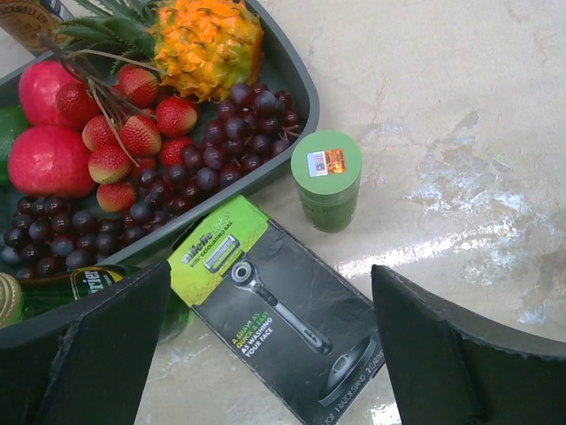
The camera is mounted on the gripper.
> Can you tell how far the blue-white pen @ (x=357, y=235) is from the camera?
no blue-white pen visible
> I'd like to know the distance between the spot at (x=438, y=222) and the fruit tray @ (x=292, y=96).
~19.1 cm
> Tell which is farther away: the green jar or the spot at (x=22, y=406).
the green jar
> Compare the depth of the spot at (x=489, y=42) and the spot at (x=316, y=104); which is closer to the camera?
the spot at (x=316, y=104)
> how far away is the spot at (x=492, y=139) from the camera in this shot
~33.5 cm
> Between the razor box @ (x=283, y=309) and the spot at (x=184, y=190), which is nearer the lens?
the razor box @ (x=283, y=309)
